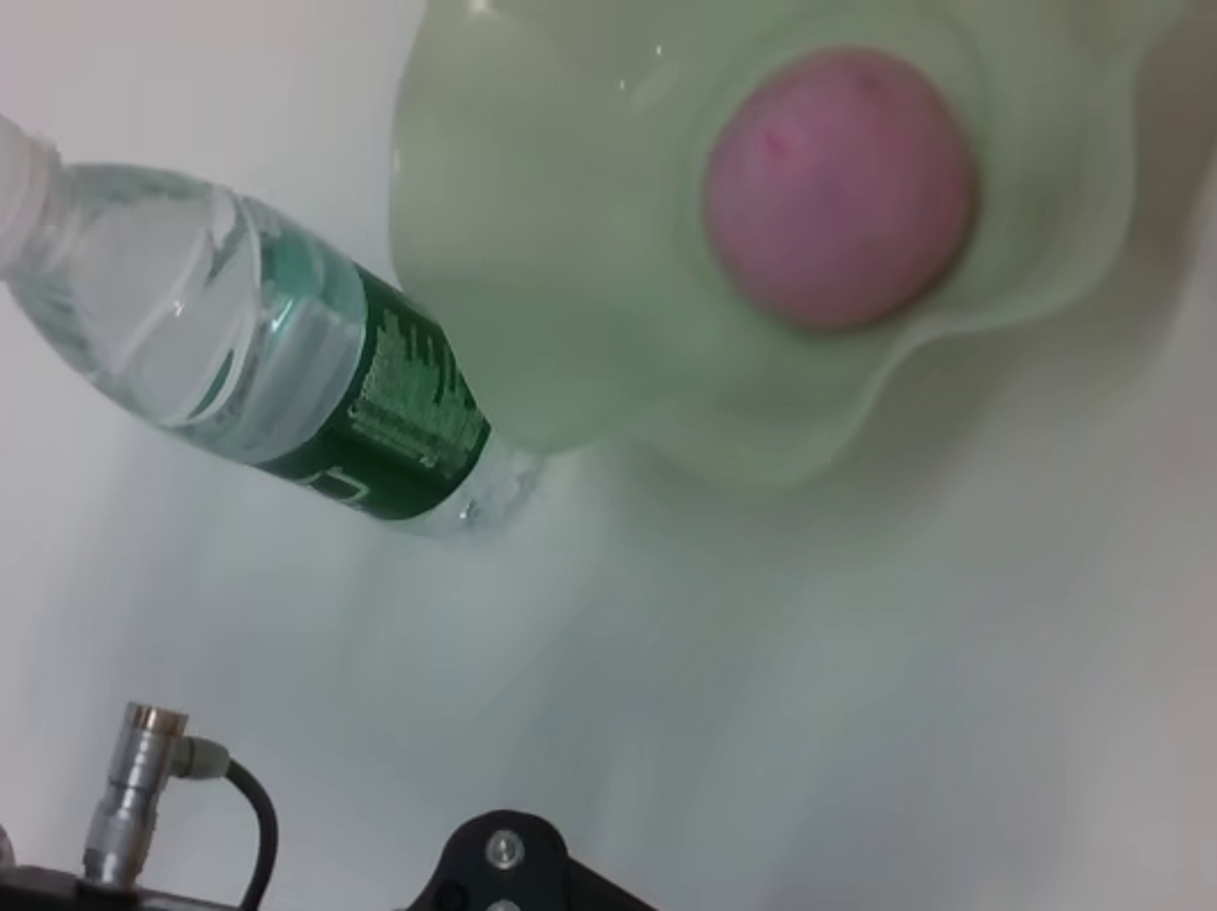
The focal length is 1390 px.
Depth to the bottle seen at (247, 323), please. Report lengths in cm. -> 31.7 centimeters
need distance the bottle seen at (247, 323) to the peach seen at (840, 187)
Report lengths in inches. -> 5.5 inches
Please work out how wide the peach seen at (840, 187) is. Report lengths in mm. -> 64 millimeters
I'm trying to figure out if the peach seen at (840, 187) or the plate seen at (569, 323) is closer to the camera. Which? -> the peach
